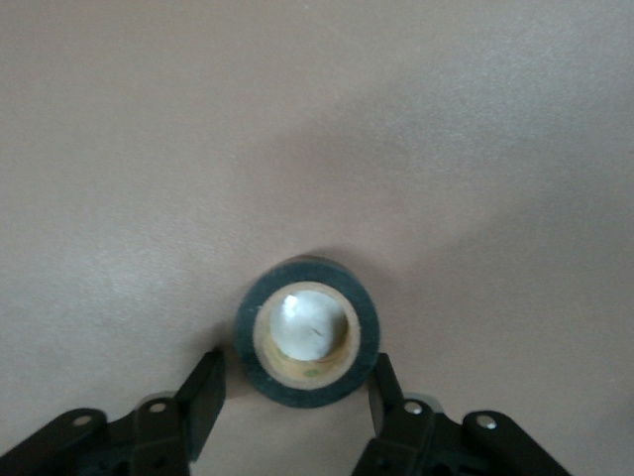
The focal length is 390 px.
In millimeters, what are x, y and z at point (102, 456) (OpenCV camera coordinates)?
(-58, 58, 102)

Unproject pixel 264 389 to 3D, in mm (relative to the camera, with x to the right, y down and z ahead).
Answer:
(-19, 51, 132)

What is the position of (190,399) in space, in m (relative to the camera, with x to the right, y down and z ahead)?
(-0.041, 0.050, 0.122)

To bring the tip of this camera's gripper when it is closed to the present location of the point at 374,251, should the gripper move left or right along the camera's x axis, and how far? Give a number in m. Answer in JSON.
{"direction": "right", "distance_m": 0.031}

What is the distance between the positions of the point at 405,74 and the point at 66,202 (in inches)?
5.38

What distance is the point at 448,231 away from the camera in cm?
14.7

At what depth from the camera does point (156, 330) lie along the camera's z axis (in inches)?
5.85

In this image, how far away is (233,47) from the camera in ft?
0.464

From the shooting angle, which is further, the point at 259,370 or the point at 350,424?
the point at 350,424

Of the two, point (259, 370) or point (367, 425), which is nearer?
point (259, 370)

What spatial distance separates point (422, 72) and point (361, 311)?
3.58 inches

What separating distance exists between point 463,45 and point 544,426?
0.152 metres

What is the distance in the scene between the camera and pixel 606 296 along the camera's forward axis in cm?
14.9

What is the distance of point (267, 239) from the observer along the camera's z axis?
14.7cm

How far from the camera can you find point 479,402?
15.2cm

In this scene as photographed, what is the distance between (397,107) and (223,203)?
7.5cm

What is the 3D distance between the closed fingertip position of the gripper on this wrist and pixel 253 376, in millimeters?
38

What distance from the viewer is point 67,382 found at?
0.150 m

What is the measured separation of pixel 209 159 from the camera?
144 millimetres

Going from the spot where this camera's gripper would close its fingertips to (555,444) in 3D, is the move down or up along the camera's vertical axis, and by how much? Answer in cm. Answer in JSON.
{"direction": "down", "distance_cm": 1.9}

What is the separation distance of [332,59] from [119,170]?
90 mm

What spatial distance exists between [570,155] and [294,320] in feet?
0.402

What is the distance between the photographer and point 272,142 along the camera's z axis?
0.144 m

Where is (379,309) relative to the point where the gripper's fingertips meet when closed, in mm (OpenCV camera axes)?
(33, -36, -15)
